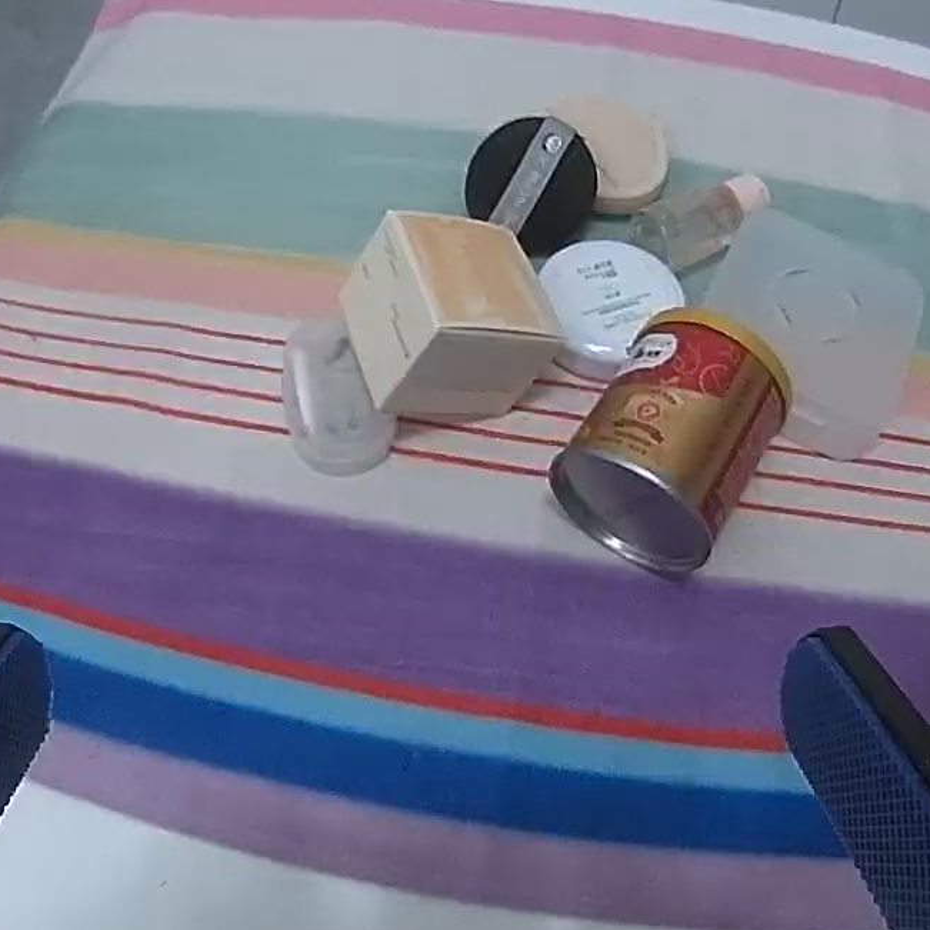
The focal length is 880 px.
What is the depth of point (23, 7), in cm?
130.1
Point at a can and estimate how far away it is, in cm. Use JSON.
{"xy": [662, 457], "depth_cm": 23.1}
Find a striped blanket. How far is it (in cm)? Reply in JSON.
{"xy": [392, 677], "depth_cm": 25.4}
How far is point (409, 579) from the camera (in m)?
0.271
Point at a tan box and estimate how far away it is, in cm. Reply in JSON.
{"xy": [447, 316], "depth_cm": 25.6}
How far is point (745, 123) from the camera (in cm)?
38.5
